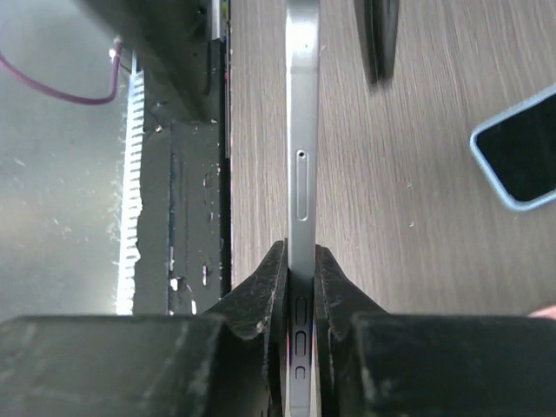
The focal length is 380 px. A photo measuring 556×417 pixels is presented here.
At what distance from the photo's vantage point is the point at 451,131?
30.8 centimetres

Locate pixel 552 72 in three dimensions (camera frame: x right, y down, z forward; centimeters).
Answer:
(22.2, -11.0, 28.4)

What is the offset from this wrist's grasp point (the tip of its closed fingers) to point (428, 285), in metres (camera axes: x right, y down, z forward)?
(0.111, 0.044, 0.142)

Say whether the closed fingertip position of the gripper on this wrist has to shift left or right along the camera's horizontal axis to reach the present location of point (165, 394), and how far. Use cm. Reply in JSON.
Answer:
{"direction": "left", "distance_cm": 1.9}

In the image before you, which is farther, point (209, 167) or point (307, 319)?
point (209, 167)

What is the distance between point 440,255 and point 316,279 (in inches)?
8.79

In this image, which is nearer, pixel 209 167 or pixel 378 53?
pixel 378 53

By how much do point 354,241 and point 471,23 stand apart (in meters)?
0.221

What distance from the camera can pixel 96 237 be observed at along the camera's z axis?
0.445m

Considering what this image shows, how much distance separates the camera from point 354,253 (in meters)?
0.321

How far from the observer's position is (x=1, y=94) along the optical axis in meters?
0.587

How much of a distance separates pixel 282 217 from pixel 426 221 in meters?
0.130

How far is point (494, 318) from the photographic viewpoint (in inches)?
1.30

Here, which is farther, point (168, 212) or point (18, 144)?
point (18, 144)

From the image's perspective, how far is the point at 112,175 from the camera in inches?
18.00

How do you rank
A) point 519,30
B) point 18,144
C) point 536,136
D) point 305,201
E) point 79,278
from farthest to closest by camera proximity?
point 18,144
point 79,278
point 519,30
point 536,136
point 305,201

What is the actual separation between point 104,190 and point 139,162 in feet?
0.184

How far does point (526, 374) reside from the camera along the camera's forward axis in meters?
0.029

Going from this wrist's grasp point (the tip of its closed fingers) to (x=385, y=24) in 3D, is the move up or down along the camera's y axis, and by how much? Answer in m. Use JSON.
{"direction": "up", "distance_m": 0.071}

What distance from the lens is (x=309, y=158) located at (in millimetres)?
94

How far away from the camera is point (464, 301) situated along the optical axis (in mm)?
278

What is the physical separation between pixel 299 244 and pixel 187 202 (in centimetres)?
31.8

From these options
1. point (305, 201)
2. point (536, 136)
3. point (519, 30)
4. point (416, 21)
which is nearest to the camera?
point (305, 201)

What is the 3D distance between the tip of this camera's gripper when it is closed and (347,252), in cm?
18.4

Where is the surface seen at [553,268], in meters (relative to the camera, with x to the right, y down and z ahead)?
(0.202, 0.044, 0.257)

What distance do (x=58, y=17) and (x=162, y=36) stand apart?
23.28 inches

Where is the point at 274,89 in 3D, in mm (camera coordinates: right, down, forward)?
(-2, -123, 392)
